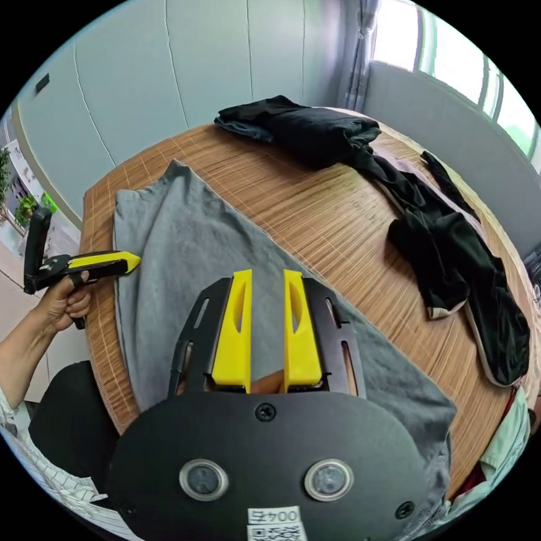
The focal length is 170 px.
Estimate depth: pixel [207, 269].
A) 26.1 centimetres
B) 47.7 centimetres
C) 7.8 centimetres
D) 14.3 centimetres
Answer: A) 26.1 centimetres
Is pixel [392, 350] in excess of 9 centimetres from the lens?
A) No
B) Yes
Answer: B) Yes
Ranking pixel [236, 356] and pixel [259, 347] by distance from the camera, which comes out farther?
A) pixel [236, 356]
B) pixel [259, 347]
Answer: B) pixel [259, 347]
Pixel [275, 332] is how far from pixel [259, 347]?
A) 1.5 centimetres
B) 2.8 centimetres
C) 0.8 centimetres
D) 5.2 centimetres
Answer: B) 2.8 centimetres
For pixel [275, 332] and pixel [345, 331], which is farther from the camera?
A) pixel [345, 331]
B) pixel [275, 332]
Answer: B) pixel [275, 332]
